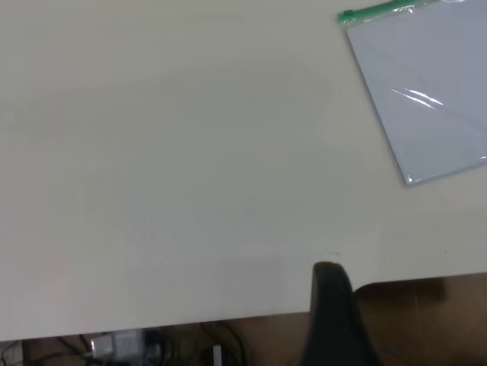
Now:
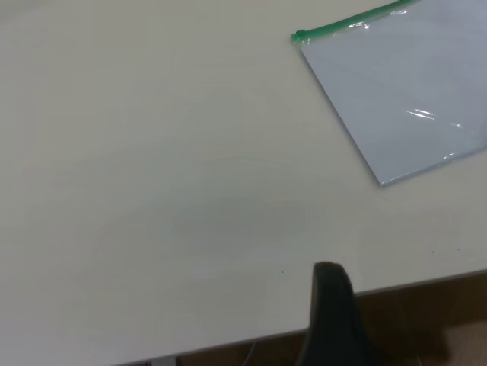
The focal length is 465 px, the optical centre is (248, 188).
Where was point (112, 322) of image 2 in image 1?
[158, 292]
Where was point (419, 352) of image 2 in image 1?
[418, 290]
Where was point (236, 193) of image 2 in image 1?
[271, 181]
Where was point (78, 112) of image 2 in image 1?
[125, 87]
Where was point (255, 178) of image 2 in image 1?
[290, 168]
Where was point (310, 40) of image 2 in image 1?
[356, 20]
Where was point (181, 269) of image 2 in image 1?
[218, 250]
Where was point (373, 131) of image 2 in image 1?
[407, 128]
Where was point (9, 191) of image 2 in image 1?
[63, 164]
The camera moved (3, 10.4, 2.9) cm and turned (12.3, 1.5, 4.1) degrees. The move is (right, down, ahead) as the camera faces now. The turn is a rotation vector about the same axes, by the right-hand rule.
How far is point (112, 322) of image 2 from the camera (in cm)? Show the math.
In image 1: (158, 292)
Lens distortion: small
With the camera's turn undone = (158, 292) rotated by (-12.3, -1.5, -4.1) degrees = (150, 412)
Disparity in y = 412 - 322 = 90 px
Pixels from centre = 412 - 188 = 224 px
Depth = (focal length * move down - pixels from centre * move ahead) / disparity = (465 * 10.4 - 224 * 2.9) / 90 = (4836 - 649.6) / 90 = 4186.4 / 90 = 46.5 cm
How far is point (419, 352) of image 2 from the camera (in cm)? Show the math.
In image 1: (418, 290)
Lens distortion: small
With the camera's turn undone = (418, 290) rotated by (-12.3, -1.5, -4.1) degrees = (427, 387)
Disparity in y = 387 - 352 = 35 px
Pixels from centre = 387 - 188 = 199 px
Depth = (focal length * move down - pixels from centre * move ahead) / disparity = (465 * 10.4 - 199 * 2.9) / 35 = (4836 - 577.1) / 35 = 4258.9 / 35 = 121.7 cm
